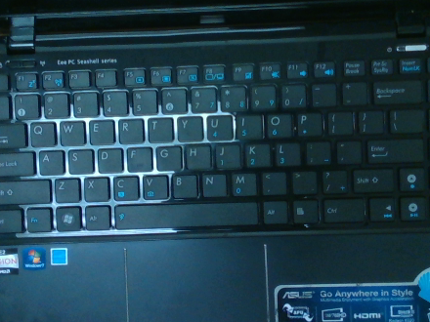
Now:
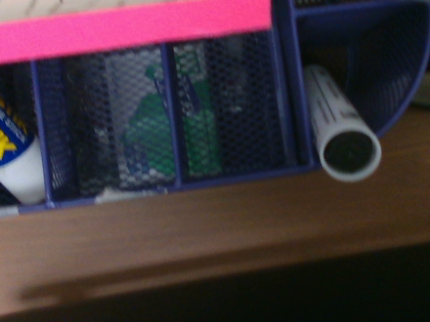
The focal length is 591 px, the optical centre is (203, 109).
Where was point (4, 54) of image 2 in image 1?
out of view
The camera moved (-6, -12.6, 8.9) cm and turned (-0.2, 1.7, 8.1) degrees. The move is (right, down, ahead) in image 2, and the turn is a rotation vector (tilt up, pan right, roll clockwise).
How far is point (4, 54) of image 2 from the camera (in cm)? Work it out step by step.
Match in image 1: out of view, so can't triangulate
Estimated depth ≈ 17.1 cm
